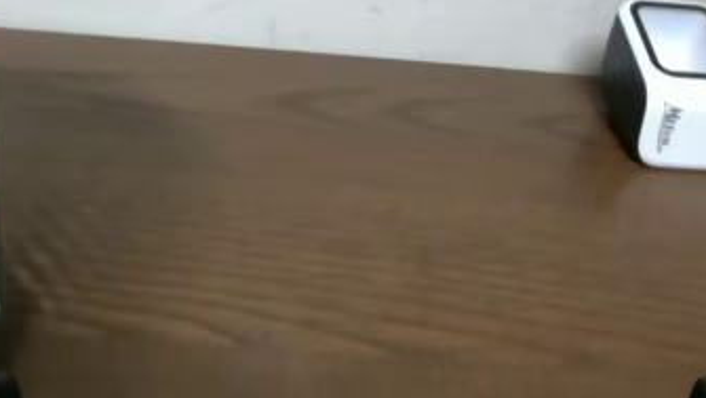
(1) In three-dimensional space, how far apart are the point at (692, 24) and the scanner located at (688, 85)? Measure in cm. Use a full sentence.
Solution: The distance of the point at (692, 24) from the scanner located at (688, 85) is about 7.6 cm.
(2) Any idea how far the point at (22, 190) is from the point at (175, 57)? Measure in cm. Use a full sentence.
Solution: Between the point at (22, 190) and the point at (175, 57), the distance is 20.8 cm.
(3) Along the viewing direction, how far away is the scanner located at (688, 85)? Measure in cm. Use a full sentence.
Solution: The depth of the scanner located at (688, 85) is 45.2 cm.
